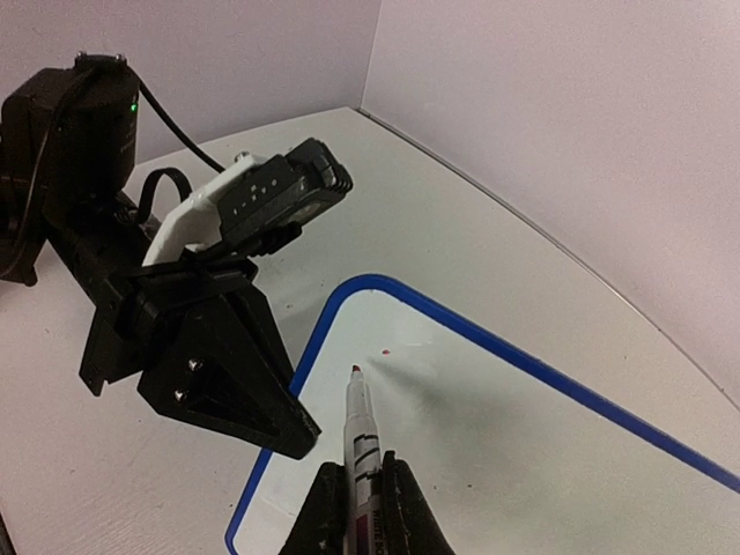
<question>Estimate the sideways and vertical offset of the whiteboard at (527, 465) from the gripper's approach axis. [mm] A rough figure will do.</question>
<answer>Go 62 millimetres to the right and 37 millimetres down.</answer>
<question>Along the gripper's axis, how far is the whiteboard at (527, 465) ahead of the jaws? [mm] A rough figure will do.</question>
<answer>27 millimetres forward.</answer>
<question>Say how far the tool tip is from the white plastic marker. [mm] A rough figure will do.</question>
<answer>roughly 8 millimetres</answer>
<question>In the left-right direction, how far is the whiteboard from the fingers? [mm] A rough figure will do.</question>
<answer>Maybe 62 millimetres to the right.</answer>
